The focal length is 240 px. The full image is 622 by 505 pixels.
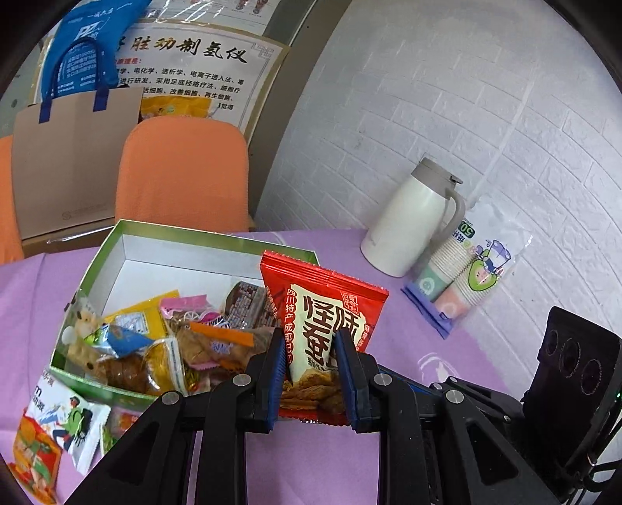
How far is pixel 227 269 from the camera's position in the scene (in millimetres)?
321

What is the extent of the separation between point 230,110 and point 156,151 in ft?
1.48

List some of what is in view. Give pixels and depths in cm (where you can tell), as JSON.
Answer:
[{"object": "desk", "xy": [428, 350], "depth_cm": 37.4}, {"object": "green box", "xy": [105, 249]}, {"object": "white thermos jug", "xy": [412, 222], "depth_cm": 43.5}]

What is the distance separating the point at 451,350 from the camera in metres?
0.40

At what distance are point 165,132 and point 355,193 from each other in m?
0.55

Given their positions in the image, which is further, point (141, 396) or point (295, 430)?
point (295, 430)

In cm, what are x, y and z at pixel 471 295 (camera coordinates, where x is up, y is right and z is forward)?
(-4.4, 30.6, 38.4)

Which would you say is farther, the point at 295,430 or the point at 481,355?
the point at 481,355

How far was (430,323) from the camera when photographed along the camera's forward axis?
0.44 meters

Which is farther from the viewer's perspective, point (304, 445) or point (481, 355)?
point (481, 355)

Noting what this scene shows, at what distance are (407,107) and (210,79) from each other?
0.65 meters

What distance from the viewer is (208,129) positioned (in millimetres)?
485

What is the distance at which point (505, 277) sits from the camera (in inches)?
15.21

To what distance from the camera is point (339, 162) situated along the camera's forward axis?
2.291ft

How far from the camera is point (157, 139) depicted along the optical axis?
0.41m

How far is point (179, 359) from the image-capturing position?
157 millimetres

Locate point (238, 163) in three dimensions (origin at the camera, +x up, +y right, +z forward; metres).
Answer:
(0.296, -0.199, 0.579)

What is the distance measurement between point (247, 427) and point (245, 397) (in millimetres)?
11
